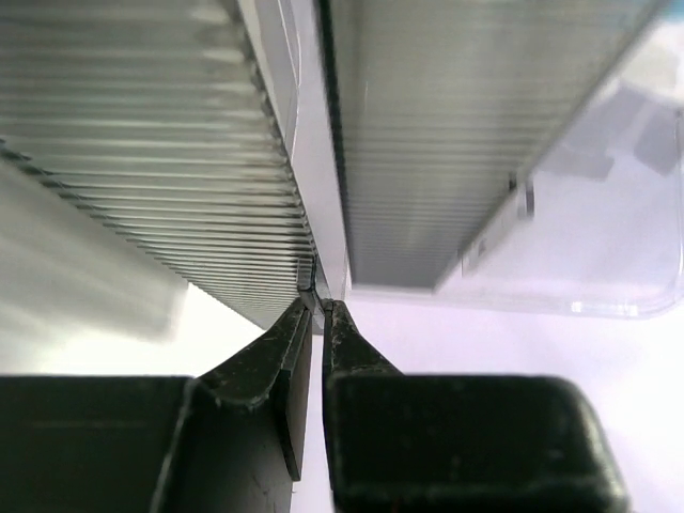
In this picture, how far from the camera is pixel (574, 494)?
2.9cm
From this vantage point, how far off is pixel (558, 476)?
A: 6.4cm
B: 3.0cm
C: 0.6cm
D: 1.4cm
B: 3.0cm
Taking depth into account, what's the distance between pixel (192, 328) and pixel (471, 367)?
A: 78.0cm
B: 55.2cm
B: 55.2cm
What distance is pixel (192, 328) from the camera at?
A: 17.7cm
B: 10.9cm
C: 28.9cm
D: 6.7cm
C: 28.9cm
